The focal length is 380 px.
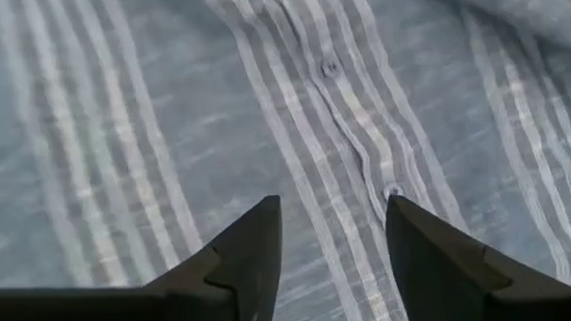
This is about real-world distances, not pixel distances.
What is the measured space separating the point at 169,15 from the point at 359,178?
0.535 ft

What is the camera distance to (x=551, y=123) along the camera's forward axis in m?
0.258

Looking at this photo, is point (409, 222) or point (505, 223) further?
point (505, 223)

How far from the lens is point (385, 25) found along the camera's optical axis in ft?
0.859

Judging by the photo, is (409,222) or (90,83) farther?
(90,83)

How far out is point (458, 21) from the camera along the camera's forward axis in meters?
0.266

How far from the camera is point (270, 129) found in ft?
0.797

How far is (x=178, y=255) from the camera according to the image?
0.226 metres

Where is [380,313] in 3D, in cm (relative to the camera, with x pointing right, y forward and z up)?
(5.8, 22.8, -9.3)

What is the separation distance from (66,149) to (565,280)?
0.327 m

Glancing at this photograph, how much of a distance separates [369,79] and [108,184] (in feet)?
0.590

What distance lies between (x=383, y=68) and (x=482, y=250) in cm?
20.4

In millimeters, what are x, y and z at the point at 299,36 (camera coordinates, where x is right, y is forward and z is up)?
(10, 251, 84)

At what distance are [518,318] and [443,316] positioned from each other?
2.2 centimetres

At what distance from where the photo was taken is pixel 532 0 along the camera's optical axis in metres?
0.230

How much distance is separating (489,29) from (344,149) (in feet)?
0.471

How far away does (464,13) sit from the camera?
0.868 ft

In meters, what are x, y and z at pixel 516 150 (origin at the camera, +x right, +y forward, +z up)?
(0.159, 0.252, 0.007)

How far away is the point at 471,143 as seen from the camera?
0.251 meters

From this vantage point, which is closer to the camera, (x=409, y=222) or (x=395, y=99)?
(x=409, y=222)

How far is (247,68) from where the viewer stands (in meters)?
0.248
